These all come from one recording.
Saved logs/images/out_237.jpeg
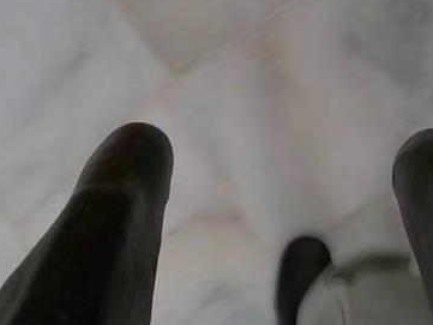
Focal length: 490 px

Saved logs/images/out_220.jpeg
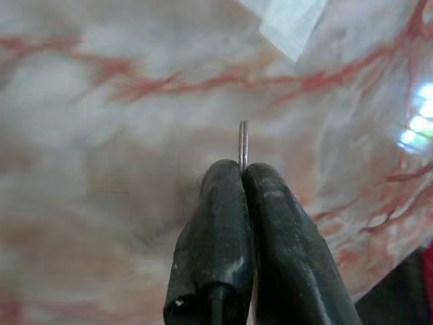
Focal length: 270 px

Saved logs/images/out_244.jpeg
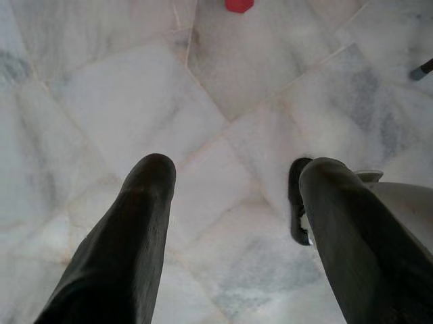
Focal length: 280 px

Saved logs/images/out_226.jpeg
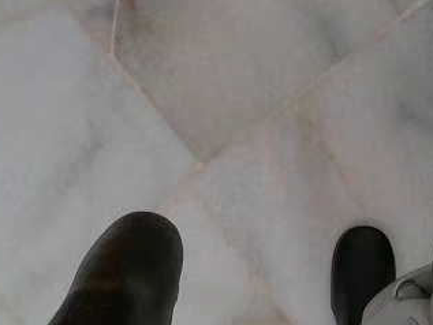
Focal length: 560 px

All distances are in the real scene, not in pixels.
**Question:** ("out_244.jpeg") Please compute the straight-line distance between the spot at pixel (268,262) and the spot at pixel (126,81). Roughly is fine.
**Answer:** 538 mm

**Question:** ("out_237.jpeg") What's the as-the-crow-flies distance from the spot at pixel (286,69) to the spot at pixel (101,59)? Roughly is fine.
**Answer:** 245 mm

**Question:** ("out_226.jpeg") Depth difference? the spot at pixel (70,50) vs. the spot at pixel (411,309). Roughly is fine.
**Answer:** 432 mm

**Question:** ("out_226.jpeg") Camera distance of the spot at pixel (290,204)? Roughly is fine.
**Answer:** 629 mm

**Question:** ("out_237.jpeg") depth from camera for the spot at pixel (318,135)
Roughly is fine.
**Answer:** 627 mm

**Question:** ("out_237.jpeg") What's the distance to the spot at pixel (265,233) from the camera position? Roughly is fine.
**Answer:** 637 mm

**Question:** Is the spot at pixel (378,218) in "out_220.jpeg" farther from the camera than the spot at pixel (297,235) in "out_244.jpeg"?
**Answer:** no

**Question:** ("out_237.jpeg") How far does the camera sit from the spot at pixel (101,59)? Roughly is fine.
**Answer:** 653 mm

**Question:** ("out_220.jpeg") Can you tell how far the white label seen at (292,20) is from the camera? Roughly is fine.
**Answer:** 137 mm

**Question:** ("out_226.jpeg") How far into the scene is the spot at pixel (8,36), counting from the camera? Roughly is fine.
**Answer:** 704 mm

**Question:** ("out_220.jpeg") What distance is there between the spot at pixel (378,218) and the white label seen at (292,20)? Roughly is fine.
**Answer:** 265 mm

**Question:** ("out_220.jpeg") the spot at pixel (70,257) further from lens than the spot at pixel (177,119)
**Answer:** yes

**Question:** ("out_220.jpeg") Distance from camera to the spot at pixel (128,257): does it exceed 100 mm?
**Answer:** yes

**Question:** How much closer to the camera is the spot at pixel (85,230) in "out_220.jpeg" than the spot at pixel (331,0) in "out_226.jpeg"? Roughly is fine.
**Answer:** 477 mm

